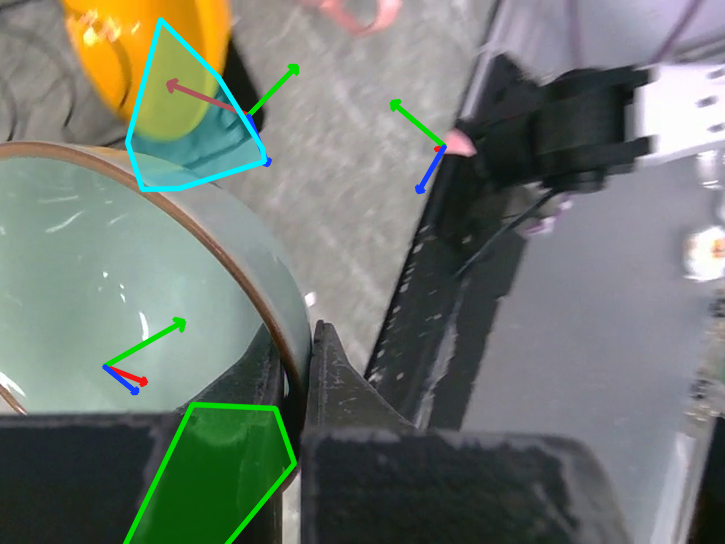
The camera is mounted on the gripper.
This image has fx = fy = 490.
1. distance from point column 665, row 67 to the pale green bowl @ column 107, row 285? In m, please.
0.37
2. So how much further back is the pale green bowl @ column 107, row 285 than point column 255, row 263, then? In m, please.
0.05
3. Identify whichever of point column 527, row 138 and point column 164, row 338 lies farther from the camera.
point column 527, row 138
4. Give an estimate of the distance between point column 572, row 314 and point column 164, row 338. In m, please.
0.50
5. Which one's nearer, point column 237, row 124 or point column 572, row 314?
point column 237, row 124
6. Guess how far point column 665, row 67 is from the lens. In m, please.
0.34
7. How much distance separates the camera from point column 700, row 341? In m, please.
0.71
